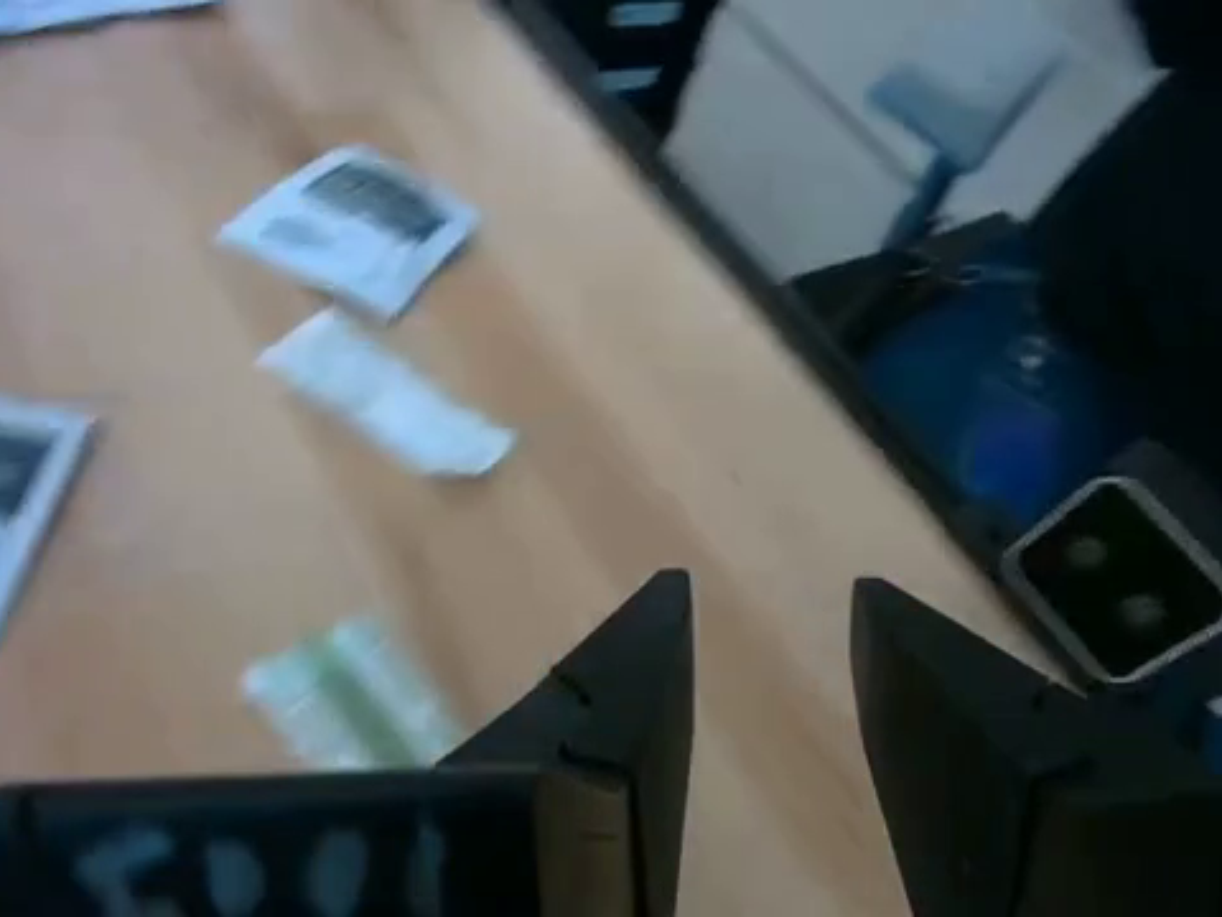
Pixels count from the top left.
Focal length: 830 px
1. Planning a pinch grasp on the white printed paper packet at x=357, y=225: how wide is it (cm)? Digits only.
5.0
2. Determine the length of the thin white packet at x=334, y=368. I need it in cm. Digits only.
6.0
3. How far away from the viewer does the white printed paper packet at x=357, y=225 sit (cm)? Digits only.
22.7
